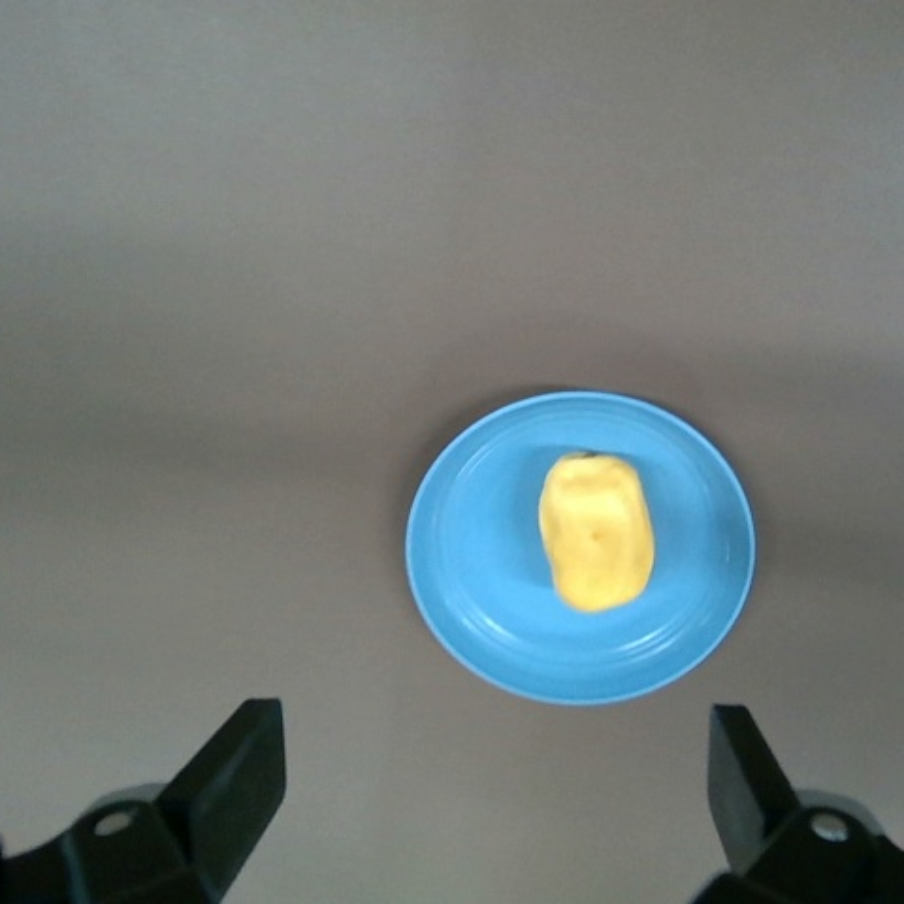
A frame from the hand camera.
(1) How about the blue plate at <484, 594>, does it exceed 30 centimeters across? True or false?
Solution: False.
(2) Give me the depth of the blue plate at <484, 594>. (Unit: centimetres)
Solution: 44.2 centimeters.
